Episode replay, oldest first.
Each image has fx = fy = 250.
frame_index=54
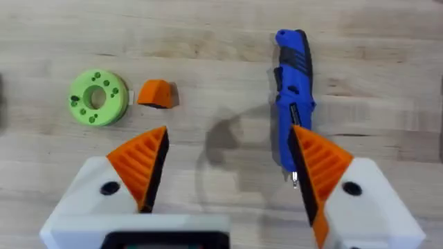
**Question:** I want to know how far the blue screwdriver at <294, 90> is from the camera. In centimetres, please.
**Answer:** 35.6 centimeters

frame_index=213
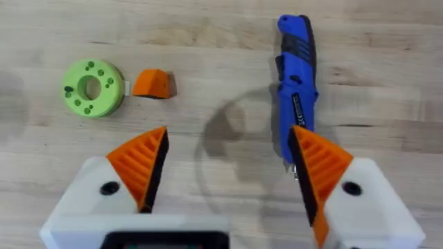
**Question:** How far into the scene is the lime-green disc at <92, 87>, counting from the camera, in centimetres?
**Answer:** 39.2 centimeters

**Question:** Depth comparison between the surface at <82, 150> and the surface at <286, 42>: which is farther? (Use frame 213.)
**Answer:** the surface at <82, 150>

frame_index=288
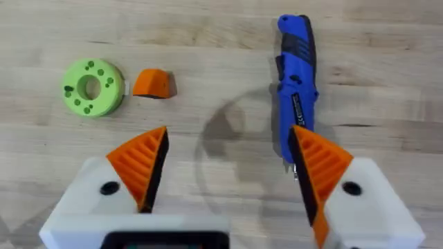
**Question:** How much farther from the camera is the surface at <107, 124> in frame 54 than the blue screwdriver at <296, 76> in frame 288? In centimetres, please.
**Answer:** 5.8 centimeters

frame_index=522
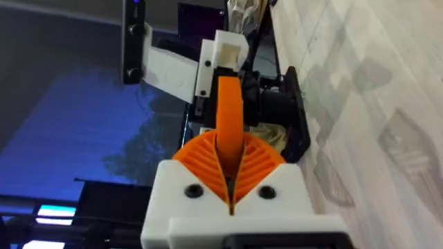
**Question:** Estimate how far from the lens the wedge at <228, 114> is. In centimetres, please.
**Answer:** 17.7 centimeters

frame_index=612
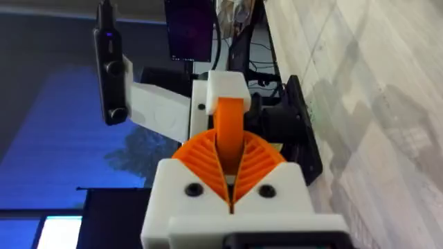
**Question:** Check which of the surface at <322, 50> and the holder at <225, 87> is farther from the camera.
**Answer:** the surface at <322, 50>

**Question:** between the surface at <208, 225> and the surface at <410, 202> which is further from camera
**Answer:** the surface at <410, 202>

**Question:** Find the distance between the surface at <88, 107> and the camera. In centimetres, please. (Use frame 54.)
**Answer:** 39.2 centimeters

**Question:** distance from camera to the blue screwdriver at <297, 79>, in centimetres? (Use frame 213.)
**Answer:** 33.9 centimeters

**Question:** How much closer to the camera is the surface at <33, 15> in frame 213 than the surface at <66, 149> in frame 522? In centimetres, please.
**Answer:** 192.4 centimeters

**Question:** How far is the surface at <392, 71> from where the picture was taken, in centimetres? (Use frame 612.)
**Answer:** 24.8 centimeters

